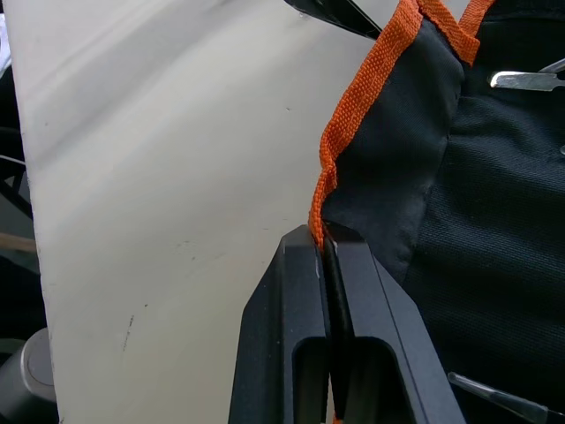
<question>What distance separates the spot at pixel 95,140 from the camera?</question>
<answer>approx. 24.4 centimetres</answer>
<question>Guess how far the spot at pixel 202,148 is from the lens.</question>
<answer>approx. 20.2 centimetres</answer>
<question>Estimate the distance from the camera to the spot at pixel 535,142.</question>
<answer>approx. 11.2 centimetres</answer>
